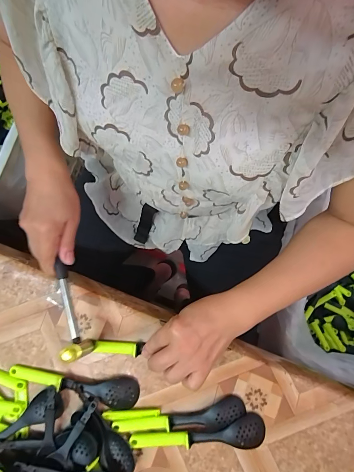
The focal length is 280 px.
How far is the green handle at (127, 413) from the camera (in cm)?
37.0
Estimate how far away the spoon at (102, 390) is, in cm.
37.2
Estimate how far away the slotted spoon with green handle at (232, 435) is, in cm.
36.0
